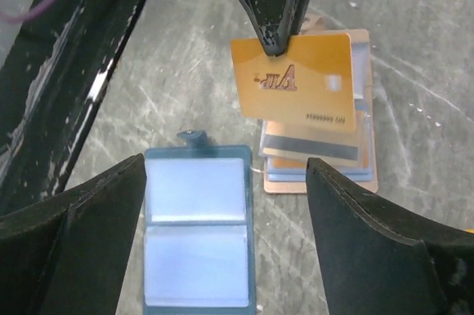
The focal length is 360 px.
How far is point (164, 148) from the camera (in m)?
0.352
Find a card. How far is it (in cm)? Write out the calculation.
Pixel: (294, 85)
Opposite edges: (290, 40), (296, 123)
Apparent size = √((296 − 290)² + (123 − 40)²) = 83 px
Physical size ≈ 4.8 cm
Distance from the camera = focal length × physical size / apparent size = 360 × 4.8 / 83 = 20.8 cm
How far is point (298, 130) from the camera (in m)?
0.331
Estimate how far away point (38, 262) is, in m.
0.072
